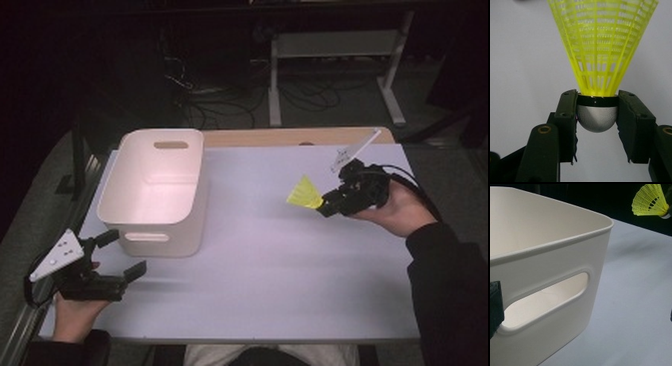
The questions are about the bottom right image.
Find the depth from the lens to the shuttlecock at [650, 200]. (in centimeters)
33.6 cm.
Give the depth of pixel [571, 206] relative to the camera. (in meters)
0.214 m.
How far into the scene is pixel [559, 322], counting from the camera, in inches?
6.8 in.
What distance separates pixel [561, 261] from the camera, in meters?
0.136 m.
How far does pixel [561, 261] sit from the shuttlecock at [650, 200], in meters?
0.281 m.
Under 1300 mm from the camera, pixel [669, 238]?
Yes.
